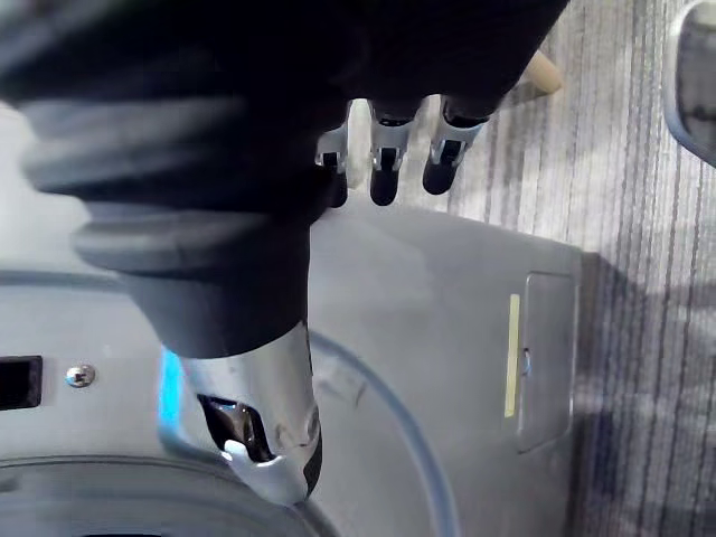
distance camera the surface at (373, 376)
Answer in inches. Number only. 8
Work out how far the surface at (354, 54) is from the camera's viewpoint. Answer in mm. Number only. 52
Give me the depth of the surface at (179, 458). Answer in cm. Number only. 14
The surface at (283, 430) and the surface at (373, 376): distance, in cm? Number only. 13
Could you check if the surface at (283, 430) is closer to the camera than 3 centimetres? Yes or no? no
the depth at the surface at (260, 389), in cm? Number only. 6
